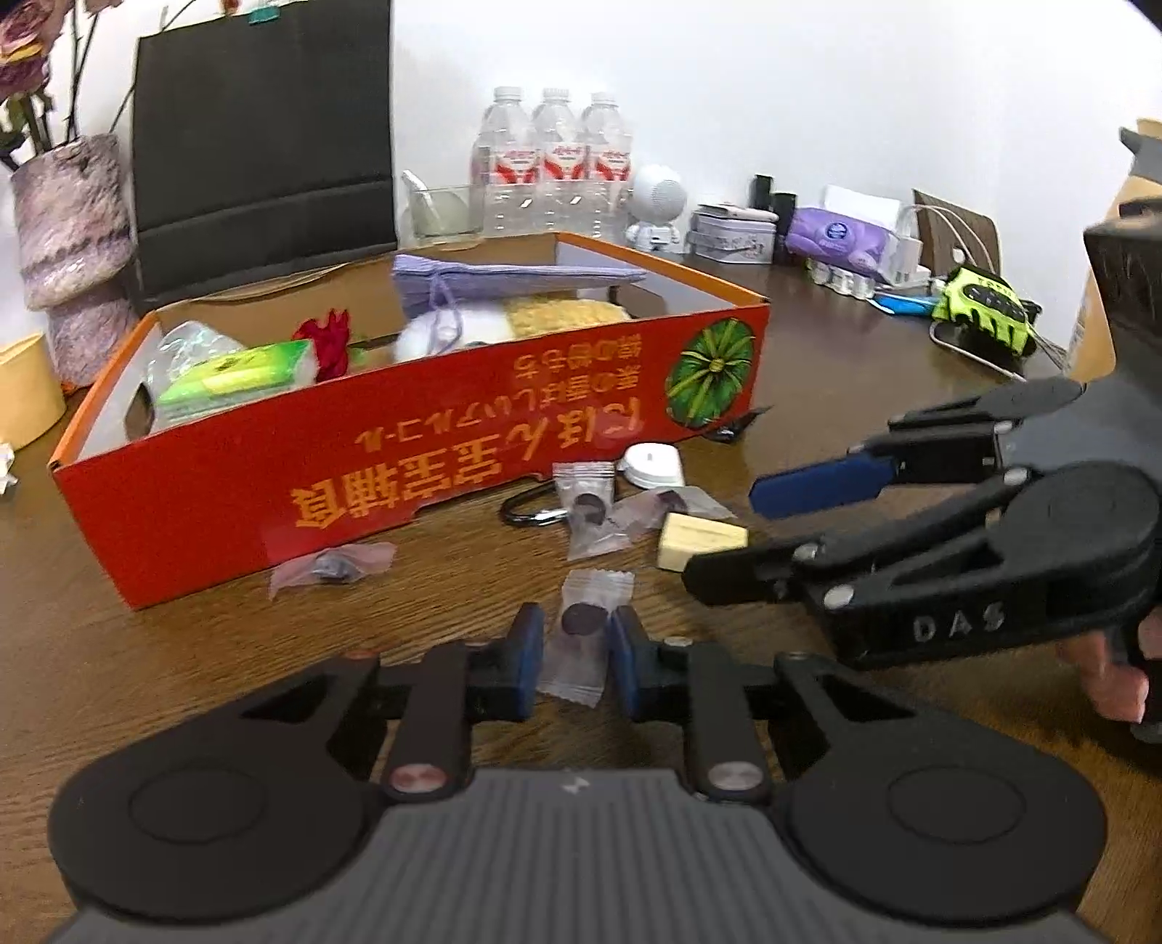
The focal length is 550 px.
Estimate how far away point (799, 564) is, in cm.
13.1
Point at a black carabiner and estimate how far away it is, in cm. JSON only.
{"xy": [534, 509], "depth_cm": 22.5}
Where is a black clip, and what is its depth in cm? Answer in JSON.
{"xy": [734, 425], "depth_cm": 28.4}
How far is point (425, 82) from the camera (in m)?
0.465
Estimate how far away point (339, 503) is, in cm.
19.2
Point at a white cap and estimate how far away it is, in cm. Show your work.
Position in the image: (652, 465)
Edge pixels: (618, 469), (682, 463)
Span in pixels = √((682 - 618)² + (469 - 463)²) = 64 px
True span ≈ 2.9 cm
Distance from the camera = focal length · true span / span in pixels = 550 · 2.9 / 64 = 24.9 cm
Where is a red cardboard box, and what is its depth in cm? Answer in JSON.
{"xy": [436, 465], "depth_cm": 20.7}
